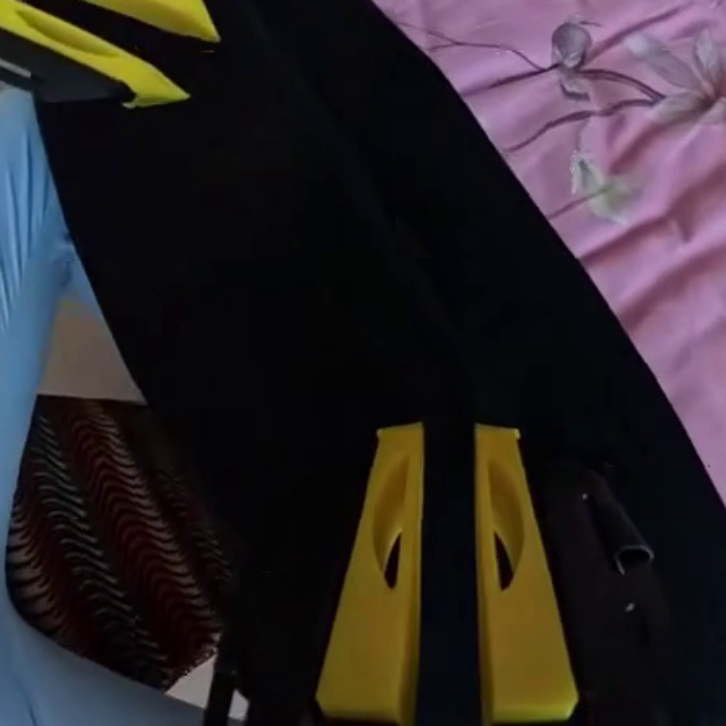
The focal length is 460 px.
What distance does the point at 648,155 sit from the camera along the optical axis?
0.523 ft

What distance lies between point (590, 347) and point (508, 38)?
152 mm

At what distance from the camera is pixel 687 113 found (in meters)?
0.157

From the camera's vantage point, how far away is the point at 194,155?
0.694 ft

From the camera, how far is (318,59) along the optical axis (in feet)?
0.666

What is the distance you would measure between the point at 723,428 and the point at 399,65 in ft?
0.684

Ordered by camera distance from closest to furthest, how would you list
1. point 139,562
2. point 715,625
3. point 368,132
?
point 715,625 < point 368,132 < point 139,562

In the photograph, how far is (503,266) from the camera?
166mm

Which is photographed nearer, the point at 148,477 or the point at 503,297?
the point at 503,297

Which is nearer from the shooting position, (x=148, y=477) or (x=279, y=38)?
(x=279, y=38)

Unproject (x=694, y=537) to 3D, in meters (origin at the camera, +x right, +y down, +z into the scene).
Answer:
(0.121, 0.062, 0.130)

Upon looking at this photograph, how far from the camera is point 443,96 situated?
7.24 inches

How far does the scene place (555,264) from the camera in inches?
6.35

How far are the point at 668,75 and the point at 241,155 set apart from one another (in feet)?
0.660

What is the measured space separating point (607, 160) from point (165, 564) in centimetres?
42.8

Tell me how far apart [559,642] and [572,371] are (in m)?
0.114

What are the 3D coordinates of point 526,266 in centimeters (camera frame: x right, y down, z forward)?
(6.0, -3.8, 16.4)

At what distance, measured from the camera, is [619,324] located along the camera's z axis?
6.01 inches

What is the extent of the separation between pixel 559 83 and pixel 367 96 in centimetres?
8.5

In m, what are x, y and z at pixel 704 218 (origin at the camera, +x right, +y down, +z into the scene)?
(0.134, -0.065, 0.149)

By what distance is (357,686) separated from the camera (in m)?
0.056

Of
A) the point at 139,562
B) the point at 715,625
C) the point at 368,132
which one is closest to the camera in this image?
the point at 715,625

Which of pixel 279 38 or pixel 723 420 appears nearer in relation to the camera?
pixel 723 420
